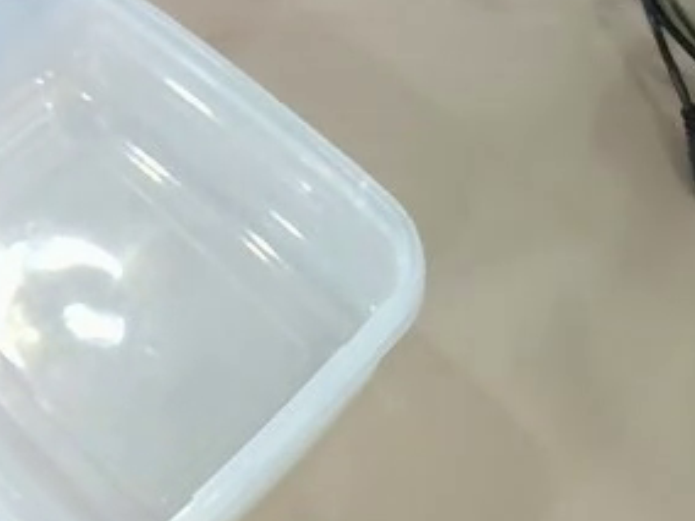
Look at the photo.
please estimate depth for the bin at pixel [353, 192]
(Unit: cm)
37.6

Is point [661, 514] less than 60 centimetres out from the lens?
Yes

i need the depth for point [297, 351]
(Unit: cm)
46.8

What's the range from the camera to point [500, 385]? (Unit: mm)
456

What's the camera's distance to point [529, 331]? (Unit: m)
0.470

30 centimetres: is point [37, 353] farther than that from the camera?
Yes

